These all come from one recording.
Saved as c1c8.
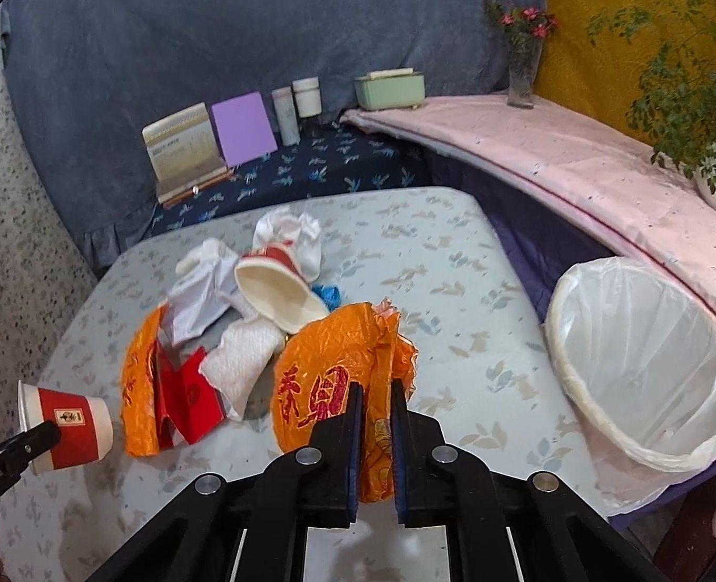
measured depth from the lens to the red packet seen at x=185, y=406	249 millimeters.
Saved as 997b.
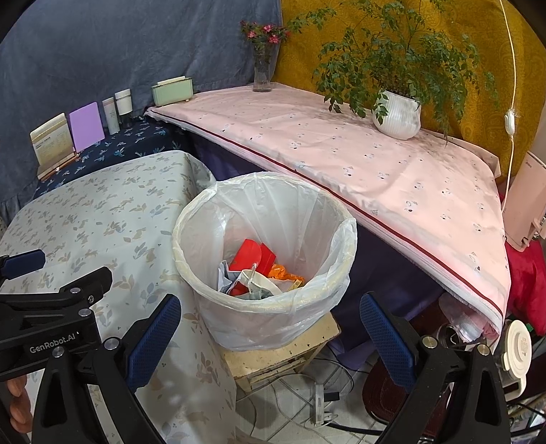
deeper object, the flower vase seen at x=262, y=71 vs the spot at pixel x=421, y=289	The flower vase seen at x=262, y=71.
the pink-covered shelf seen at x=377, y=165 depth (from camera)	406 millimeters.
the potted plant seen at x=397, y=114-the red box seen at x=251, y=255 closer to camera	The red box.
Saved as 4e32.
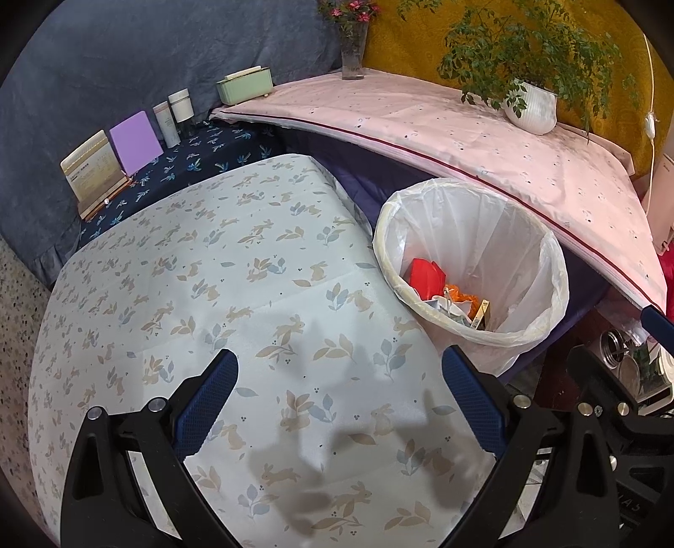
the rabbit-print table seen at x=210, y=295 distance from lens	261 millimeters.
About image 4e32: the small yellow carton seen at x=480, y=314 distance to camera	357 millimeters.
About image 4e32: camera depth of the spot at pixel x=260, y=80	709 millimeters.
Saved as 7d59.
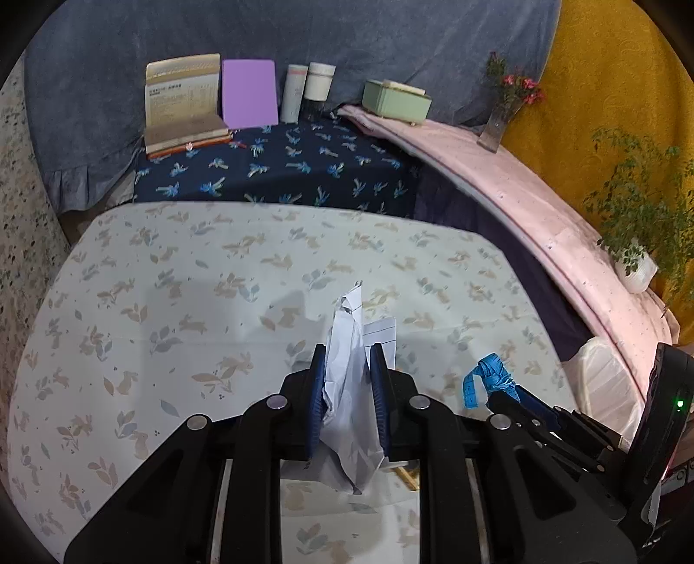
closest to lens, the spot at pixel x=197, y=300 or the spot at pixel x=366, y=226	The spot at pixel x=197, y=300.
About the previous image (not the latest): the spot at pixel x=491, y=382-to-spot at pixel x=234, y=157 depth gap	615 millimeters.
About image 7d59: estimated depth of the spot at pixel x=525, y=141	864 millimeters.
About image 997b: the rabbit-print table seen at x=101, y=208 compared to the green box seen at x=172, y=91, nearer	The rabbit-print table.
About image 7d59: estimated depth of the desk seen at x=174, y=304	216 millimeters.
